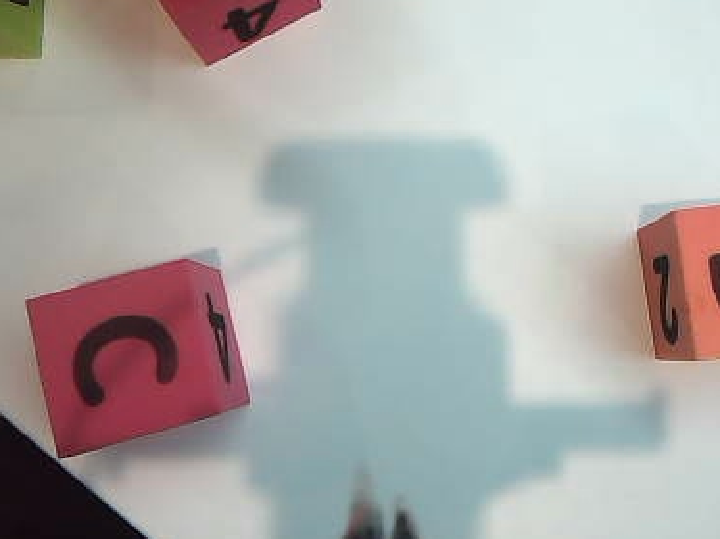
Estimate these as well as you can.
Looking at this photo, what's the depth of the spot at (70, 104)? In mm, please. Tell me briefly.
349 millimeters.
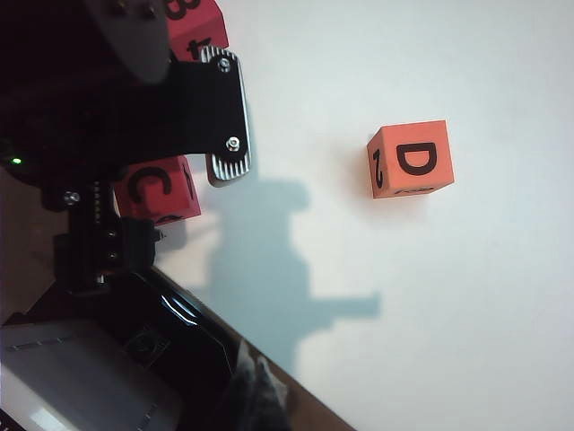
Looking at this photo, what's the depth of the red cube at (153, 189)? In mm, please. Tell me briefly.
305 millimeters.
